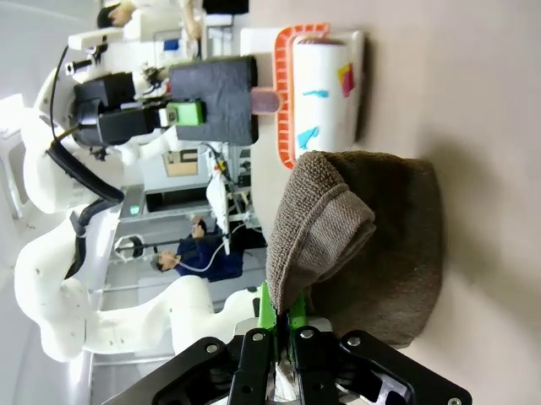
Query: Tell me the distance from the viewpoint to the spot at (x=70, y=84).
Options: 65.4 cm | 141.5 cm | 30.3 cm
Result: 30.3 cm
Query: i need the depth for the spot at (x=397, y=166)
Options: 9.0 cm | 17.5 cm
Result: 17.5 cm
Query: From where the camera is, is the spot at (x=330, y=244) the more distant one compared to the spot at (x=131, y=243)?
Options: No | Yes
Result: No
